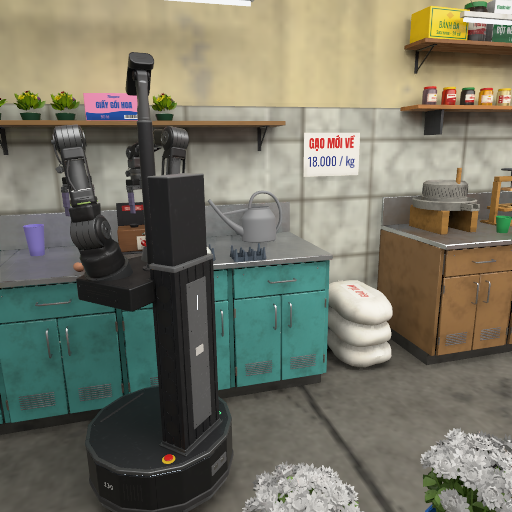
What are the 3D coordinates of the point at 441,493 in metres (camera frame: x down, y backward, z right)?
(0.601, -1.095, 0.469)

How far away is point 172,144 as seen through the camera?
5.580 ft

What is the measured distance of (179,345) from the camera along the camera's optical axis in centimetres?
149.9

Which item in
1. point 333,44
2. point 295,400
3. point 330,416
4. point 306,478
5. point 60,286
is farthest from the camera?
point 333,44

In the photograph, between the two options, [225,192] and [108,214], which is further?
[225,192]

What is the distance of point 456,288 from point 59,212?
2.380 meters

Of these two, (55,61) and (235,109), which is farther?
(235,109)

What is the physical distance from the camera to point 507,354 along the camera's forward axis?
286.7 centimetres

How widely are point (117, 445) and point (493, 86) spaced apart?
329.8cm

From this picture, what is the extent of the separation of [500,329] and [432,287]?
57.4cm

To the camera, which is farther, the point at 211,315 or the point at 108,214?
the point at 108,214

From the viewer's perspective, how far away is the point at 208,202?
274.6cm

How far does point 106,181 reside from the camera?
2556 millimetres

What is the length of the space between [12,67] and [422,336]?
9.283ft

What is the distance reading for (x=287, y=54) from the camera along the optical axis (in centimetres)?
267.1

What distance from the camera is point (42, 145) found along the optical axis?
2.423 meters

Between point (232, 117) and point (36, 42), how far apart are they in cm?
112.3

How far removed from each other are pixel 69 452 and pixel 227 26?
2.421 m

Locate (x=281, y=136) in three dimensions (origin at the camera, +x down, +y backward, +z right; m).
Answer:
(-0.766, -2.773, 0.163)

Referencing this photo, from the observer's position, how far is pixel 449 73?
2.991 meters

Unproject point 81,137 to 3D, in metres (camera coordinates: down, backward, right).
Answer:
(-0.385, -1.407, -0.568)

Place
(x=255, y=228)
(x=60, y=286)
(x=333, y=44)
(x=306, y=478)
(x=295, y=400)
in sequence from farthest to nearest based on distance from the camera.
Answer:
(x=333, y=44)
(x=255, y=228)
(x=295, y=400)
(x=60, y=286)
(x=306, y=478)

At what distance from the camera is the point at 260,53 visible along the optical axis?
2.627 m
